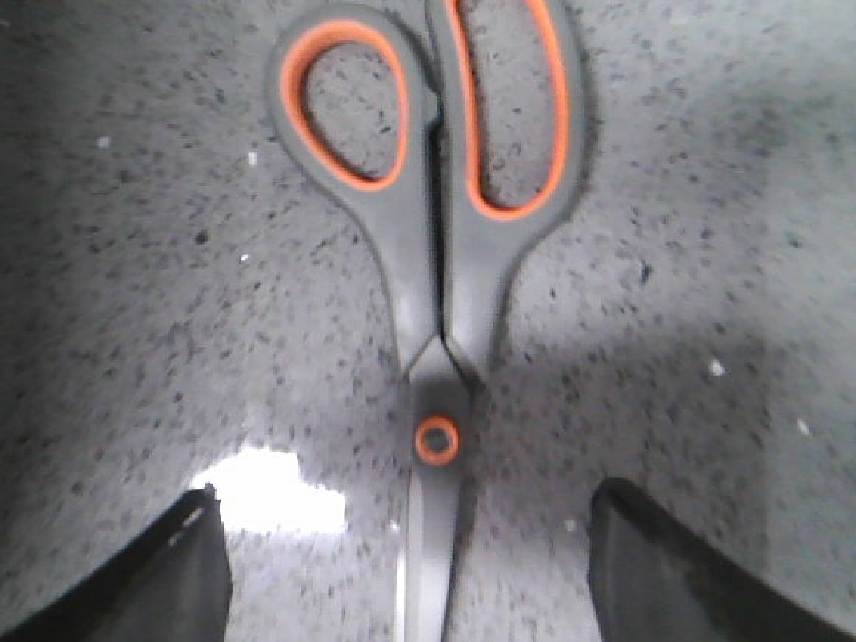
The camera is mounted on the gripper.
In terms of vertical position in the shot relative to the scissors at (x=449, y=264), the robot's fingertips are further down.
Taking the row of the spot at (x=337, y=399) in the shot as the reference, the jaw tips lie below it.
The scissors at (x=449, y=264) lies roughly 78 millimeters from the fingertips.
